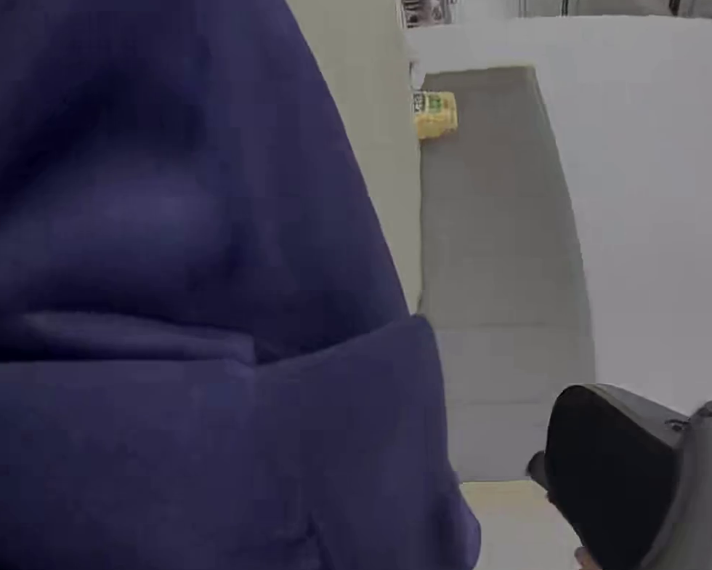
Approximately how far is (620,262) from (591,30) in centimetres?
102.9

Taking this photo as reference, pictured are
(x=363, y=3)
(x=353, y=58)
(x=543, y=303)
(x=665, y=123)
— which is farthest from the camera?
(x=665, y=123)

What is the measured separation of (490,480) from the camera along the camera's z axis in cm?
72.6

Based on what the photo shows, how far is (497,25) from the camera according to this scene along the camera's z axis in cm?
134.4

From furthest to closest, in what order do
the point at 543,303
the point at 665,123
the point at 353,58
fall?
1. the point at 665,123
2. the point at 543,303
3. the point at 353,58

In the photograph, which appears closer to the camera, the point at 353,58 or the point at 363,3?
the point at 353,58

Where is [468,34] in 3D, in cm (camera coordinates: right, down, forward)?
(45.6, -94.0, 135.3)

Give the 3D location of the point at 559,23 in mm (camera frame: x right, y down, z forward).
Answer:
(837, -981, 1282)

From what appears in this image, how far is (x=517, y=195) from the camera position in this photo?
0.910 metres

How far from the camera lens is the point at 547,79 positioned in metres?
1.160

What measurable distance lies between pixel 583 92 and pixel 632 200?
44.0cm

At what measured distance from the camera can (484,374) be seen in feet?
2.596

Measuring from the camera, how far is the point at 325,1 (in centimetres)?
33.5

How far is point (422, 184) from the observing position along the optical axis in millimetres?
983

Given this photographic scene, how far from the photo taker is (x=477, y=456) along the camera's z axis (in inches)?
29.27

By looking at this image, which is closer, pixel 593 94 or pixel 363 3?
pixel 363 3

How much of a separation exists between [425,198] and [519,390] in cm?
48.4

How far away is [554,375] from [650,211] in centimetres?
51.9

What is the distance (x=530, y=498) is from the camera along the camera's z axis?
2.323 feet

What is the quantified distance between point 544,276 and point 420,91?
518mm

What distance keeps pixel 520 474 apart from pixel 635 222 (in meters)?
0.651

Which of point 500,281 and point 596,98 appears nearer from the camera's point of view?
point 500,281

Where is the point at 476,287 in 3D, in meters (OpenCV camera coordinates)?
(0.253, 0.011, 0.855)
